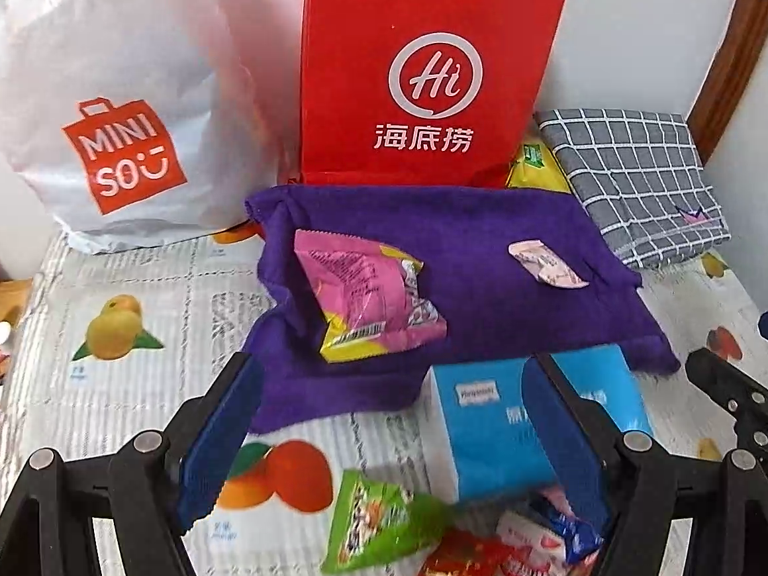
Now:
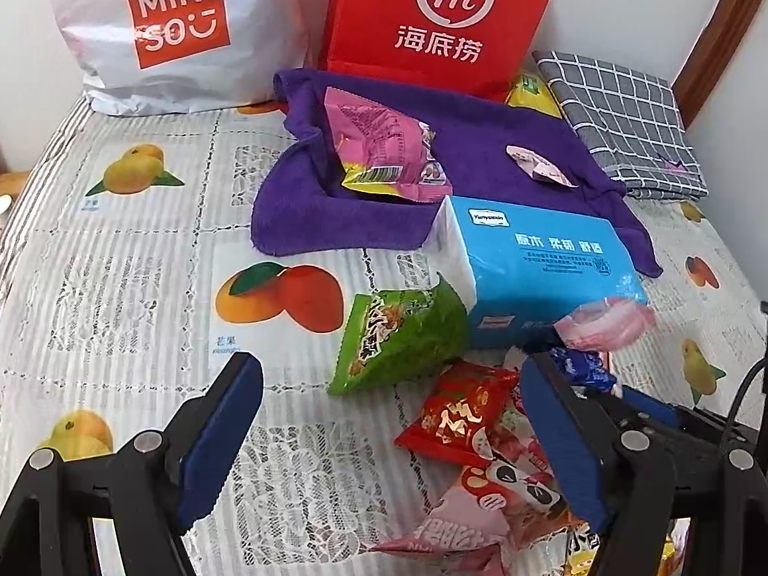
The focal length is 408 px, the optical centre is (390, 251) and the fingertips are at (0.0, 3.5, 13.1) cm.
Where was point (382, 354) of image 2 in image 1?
[364, 552]
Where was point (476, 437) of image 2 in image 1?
out of view
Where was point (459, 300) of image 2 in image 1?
[439, 504]
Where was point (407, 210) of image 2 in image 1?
[390, 381]
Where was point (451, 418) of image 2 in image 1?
out of view
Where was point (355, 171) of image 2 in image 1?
[334, 332]
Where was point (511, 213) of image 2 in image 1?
[503, 379]
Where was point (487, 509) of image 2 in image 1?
out of view
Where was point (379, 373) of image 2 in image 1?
[365, 562]
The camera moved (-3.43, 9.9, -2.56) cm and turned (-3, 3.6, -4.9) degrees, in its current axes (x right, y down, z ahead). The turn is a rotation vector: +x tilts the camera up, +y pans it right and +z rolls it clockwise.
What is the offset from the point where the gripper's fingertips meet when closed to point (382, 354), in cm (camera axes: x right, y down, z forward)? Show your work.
In image 1: (364, 552)
Lens distortion: too large to triangulate
Depth by eye ≈ 21.1 cm
Right of the camera ≈ -0.4 cm
Down from the camera ≈ 5.5 cm
Offset = (right, down, depth) − fingertips = (-0.4, 5.5, 21.1) − (0.0, 3.5, 13.1) = (-0.4, 2.0, 8.0) cm
Between the fingers? no
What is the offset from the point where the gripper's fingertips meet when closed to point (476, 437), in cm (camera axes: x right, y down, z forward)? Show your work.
In image 1: out of view, so can't triangulate
Depth by eye ≈ 19.3 cm
Right of the camera ≈ 4.5 cm
Down from the camera ≈ 9.7 cm
Offset = (right, down, depth) − fingertips = (4.5, 9.7, 19.3) − (0.0, 3.5, 13.1) = (4.5, 6.2, 6.2) cm
Between the fingers? no
